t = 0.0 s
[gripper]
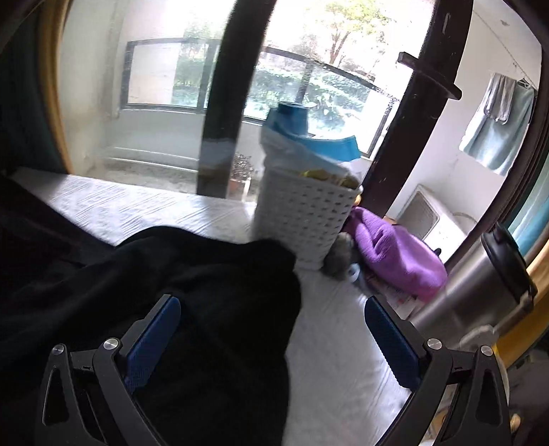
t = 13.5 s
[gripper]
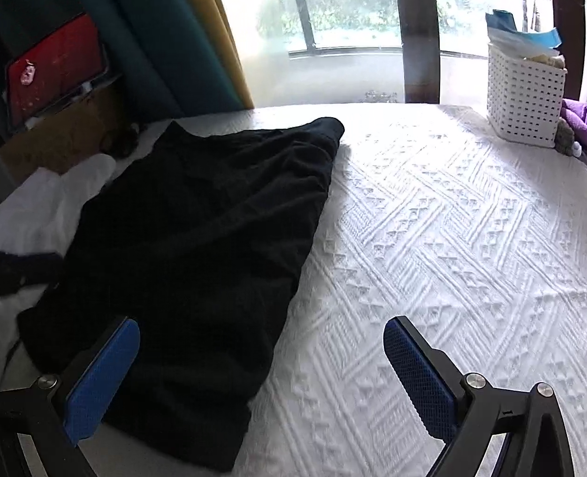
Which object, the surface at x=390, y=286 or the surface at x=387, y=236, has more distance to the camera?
the surface at x=387, y=236
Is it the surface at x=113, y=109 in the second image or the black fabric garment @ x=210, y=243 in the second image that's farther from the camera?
the surface at x=113, y=109 in the second image
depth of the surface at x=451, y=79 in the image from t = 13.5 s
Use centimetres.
40 centimetres
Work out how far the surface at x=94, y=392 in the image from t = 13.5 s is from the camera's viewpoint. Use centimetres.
6 centimetres
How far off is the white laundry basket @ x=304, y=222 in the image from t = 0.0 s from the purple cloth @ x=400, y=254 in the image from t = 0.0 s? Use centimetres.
12 centimetres
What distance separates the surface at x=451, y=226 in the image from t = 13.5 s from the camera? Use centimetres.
22 centimetres
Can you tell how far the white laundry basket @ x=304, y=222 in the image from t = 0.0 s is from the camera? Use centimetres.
22 centimetres
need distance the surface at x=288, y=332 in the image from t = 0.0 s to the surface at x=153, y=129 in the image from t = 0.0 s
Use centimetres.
40 centimetres
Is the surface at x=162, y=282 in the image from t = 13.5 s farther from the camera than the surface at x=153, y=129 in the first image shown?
no
